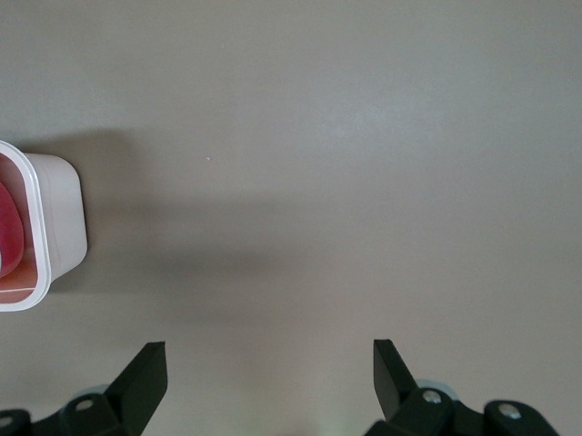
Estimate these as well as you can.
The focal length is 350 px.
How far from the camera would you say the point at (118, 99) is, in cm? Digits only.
56.3
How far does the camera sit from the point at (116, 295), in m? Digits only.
0.625
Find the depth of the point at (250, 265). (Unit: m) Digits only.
0.606
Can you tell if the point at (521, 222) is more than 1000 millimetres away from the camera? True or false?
False
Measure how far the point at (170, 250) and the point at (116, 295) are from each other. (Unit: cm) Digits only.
13.4
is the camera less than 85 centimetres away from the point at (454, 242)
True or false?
True
